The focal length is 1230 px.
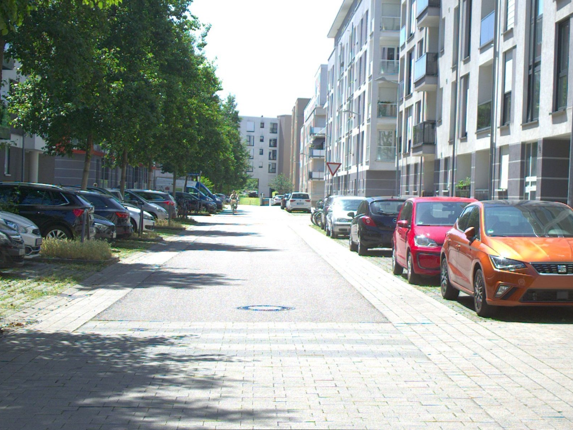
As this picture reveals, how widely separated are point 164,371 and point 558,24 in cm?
2373

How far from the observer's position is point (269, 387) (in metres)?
9.75

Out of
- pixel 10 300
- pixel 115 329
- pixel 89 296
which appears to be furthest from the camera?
pixel 89 296

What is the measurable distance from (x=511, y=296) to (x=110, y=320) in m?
4.81

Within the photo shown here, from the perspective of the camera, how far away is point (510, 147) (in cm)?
3752

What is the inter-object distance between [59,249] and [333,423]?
1713 centimetres

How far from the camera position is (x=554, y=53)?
32.1 metres

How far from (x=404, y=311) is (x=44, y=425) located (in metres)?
8.78

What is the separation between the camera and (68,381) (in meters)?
9.70

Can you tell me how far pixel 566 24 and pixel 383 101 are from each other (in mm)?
49080

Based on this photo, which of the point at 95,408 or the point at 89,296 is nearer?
the point at 95,408

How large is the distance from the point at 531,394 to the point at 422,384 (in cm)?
94

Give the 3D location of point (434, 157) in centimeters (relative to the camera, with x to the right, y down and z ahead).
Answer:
(653, -251, 5432)

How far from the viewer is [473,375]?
34.5 feet

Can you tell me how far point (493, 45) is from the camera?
41.4 m

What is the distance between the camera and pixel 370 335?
1340 cm

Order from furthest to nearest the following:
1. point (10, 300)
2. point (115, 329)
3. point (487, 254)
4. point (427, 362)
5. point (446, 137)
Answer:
1. point (446, 137)
2. point (10, 300)
3. point (487, 254)
4. point (115, 329)
5. point (427, 362)

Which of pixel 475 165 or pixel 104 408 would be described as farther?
pixel 475 165

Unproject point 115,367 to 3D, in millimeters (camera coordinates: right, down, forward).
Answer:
(-1485, 1315, 10652)

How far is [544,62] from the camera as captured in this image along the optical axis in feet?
110

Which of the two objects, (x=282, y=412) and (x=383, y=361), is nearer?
(x=282, y=412)

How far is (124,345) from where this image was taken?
40.1 feet

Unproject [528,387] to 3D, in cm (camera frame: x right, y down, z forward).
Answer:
(196, 139, 994)
